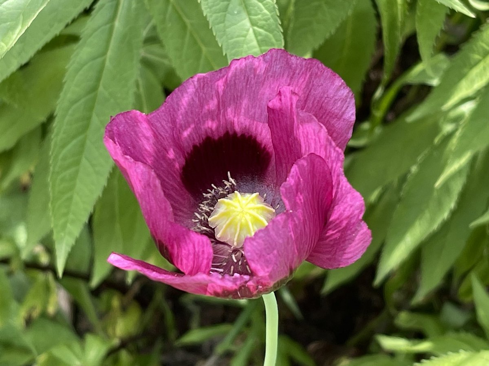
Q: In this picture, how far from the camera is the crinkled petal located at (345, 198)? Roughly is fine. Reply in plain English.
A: The crinkled petal located at (345, 198) is at a depth of 22 centimetres.
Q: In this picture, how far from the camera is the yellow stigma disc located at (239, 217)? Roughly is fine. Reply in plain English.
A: The yellow stigma disc located at (239, 217) is at a depth of 25 centimetres.
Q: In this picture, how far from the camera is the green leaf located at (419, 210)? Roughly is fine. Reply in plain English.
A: The green leaf located at (419, 210) is at a depth of 32 centimetres.
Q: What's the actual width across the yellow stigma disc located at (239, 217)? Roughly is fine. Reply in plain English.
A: For the yellow stigma disc located at (239, 217), the width is 2 centimetres.
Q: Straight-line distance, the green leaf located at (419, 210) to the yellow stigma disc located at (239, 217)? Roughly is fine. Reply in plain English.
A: Measured point to point, the green leaf located at (419, 210) and the yellow stigma disc located at (239, 217) are 10 centimetres apart.
